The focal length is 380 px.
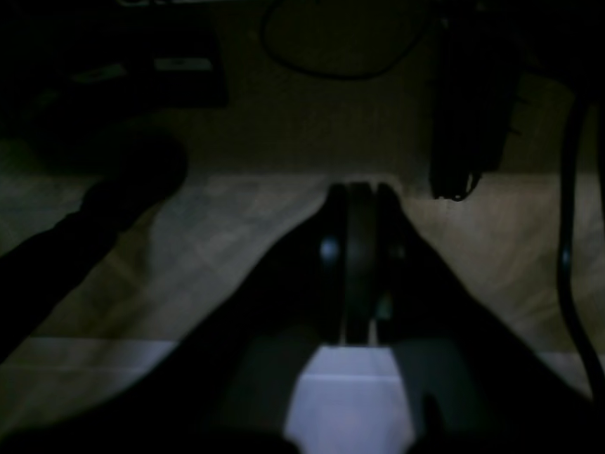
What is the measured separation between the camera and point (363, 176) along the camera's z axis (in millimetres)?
671

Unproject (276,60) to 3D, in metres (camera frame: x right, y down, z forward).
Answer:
(-0.037, -0.249, 0.583)

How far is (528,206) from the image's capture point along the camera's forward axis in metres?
0.646

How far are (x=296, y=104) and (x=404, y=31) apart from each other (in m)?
0.195

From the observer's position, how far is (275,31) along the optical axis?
56.0 centimetres

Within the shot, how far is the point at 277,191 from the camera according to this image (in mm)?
727

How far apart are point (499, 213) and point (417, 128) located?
0.755ft

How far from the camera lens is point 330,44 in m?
0.554

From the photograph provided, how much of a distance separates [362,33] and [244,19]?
16.9 cm

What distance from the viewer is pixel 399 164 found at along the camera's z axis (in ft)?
2.114

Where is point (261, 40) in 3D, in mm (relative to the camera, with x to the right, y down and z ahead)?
(-57, -271, 569)

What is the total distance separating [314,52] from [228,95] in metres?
0.157

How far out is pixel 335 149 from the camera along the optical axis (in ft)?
2.139

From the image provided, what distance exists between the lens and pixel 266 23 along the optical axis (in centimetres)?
55.5

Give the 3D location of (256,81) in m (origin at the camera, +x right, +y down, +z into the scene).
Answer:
(-0.070, -0.226, 0.610)

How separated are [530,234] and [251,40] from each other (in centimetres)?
59.1

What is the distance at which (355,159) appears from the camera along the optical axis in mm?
655

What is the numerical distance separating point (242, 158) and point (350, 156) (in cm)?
19.3
